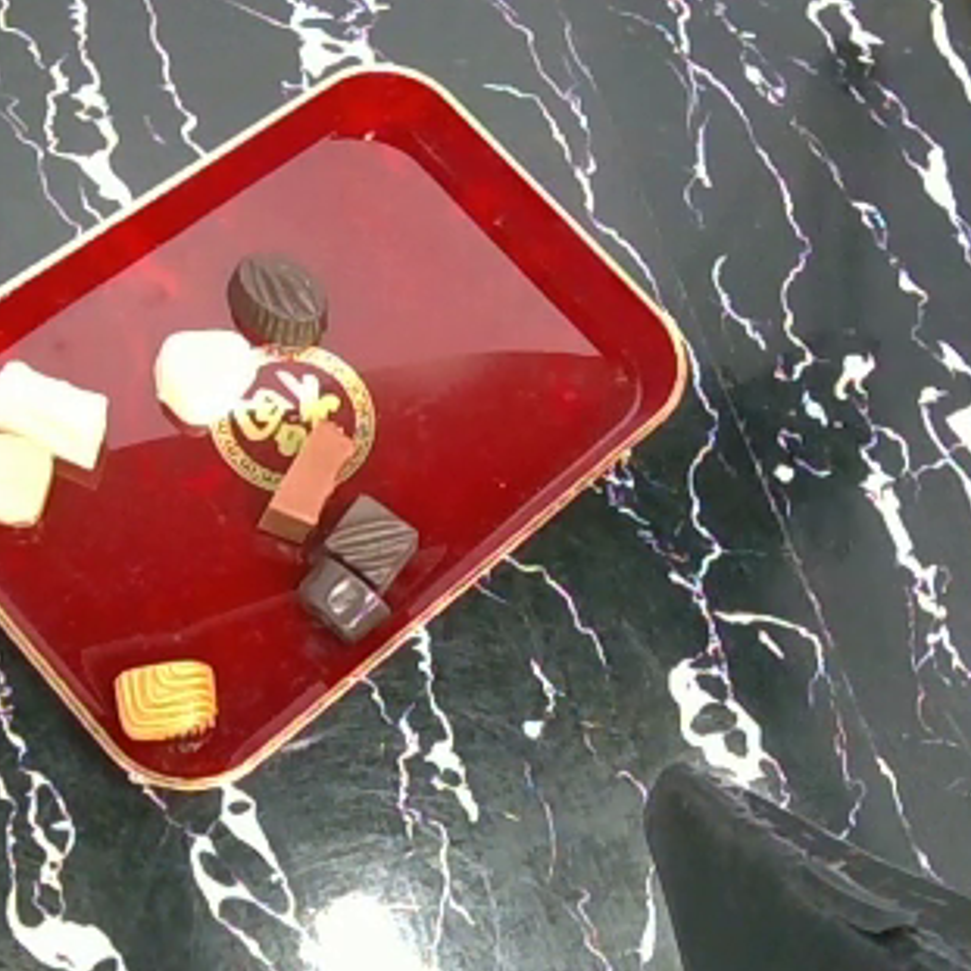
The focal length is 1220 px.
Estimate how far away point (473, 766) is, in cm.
38.2
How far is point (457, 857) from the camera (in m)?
0.374
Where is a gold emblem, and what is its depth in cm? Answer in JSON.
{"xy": [301, 391], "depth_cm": 40.7}
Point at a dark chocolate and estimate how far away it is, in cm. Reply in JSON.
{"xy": [335, 594], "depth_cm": 36.4}
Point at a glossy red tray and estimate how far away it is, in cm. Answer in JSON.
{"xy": [494, 363], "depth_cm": 42.1}
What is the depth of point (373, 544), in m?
0.379
